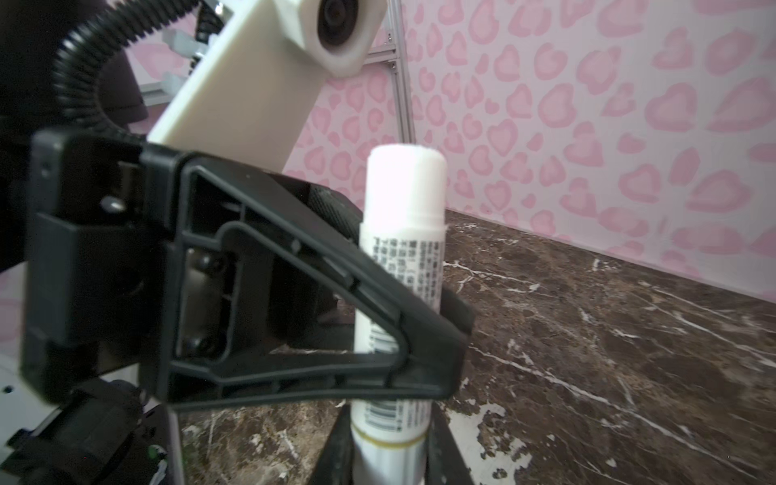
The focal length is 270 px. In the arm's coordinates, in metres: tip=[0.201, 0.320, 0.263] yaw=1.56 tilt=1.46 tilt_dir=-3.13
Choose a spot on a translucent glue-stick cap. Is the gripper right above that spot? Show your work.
Translucent glue-stick cap: pixel (405, 169)
Going straight down, the gripper lands at: (382, 399)
Offset right in the picture ≈ 0.020 m
Offset up in the picture ≈ 0.019 m
Picture right, in the arm's axes = (cos(yaw), sin(yaw)) = (cos(1.56), sin(1.56)) = (0.011, 1.000)
Picture up, in the arm's axes = (-sin(yaw), cos(yaw)) = (-1.000, 0.011)
Move = offset right × picture right + offset up × picture up = 0.020 × (0.011, 1.000) + 0.019 × (-1.000, 0.011) = (-0.019, 0.020) m
Target = tip + move = (0.201, 0.320) + (-0.019, 0.020) = (0.182, 0.340) m
Distance to move = √((-0.019)² + 0.020²) = 0.028 m
Lined up (within 0.02 m)? 0.028 ≥ 0.02, so no
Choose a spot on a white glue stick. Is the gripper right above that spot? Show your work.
White glue stick: pixel (402, 226)
Going straight down, the gripper lands at: (382, 399)
Offset right in the picture ≈ 0.017 m
Offset up in the picture ≈ 0.011 m
Picture right, in the arm's axes = (cos(yaw), sin(yaw)) = (cos(1.56), sin(1.56)) = (0.011, 1.000)
Picture up, in the arm's axes = (-sin(yaw), cos(yaw)) = (-1.000, 0.011)
Move = offset right × picture right + offset up × picture up = 0.017 × (0.011, 1.000) + 0.011 × (-1.000, 0.011) = (-0.011, 0.017) m
Target = tip + move = (0.201, 0.320) + (-0.011, 0.017) = (0.190, 0.337) m
Distance to move = √((-0.011)² + 0.017²) = 0.02025 m
Lined up (within 0.02 m)? 0.02025 ≥ 0.02, so no
